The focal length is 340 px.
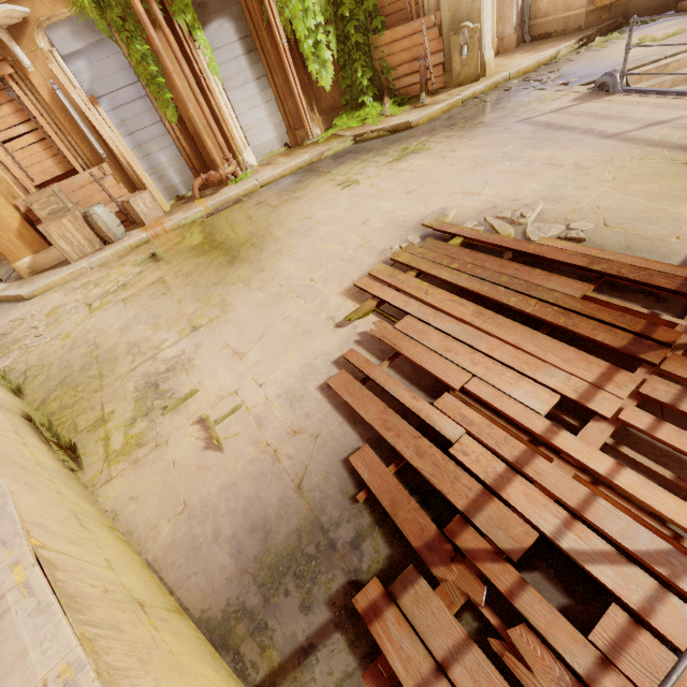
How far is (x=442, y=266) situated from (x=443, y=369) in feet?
4.93

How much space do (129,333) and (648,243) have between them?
656 centimetres

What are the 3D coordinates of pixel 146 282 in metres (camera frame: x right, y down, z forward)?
(-3.72, -1.15, 6.49)

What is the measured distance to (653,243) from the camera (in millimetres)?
3303

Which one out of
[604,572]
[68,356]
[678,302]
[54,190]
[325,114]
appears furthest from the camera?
[325,114]

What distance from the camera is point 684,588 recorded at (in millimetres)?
1562

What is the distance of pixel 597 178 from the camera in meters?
4.39

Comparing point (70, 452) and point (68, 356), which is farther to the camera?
point (68, 356)

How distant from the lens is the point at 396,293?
3754 millimetres

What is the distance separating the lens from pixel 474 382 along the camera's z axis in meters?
2.66

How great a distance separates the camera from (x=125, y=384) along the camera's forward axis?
169 inches

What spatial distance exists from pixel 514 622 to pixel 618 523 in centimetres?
74

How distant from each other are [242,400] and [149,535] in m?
1.30

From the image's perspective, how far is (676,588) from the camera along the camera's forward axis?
62.9 inches

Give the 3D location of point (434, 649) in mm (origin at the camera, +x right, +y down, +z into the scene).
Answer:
(439, 1485, 1664)

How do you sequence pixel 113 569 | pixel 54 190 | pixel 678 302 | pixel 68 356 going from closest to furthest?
pixel 113 569 < pixel 678 302 < pixel 68 356 < pixel 54 190

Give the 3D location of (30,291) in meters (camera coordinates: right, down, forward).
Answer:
(-7.11, -1.18, 7.80)

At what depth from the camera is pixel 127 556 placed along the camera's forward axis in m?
2.40

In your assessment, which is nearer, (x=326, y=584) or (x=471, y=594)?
(x=471, y=594)

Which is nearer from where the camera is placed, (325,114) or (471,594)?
(471,594)

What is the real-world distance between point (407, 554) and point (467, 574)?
363 millimetres

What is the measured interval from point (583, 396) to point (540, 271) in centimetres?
148

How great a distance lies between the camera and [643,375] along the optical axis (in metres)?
2.35
